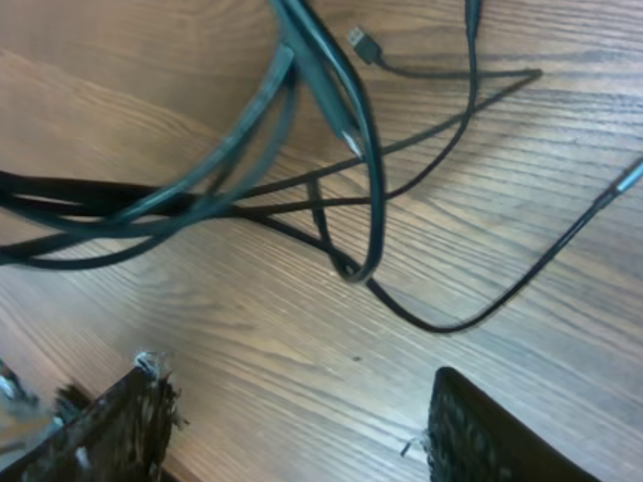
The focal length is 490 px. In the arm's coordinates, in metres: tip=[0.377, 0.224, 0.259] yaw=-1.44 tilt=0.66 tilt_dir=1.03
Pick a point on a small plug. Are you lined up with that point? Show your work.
Small plug: at (366, 48)
Where the gripper would land if lowered vertically: (516, 253)
Error right in the image ≈ -0.110 m
Error up in the image ≈ 0.152 m
Image right, in the arm's axes = (cos(yaw), sin(yaw)) = (cos(-1.44), sin(-1.44)) = (0.130, -0.991)
Image up, in the arm's axes = (-sin(yaw), cos(yaw)) = (0.991, 0.130)
Move = error right × image right + error up × image up = -0.110 × (0.130, -0.991) + 0.152 × (0.991, 0.130) = (0.136, 0.129) m
Target = tip + move = (0.377, 0.224) + (0.136, 0.129) = (0.513, 0.353) m
Distance to move = √(0.136² + 0.129²) = 0.187 m
Lined up (within 0.02 m)? 0.187 ≥ 0.02, so no
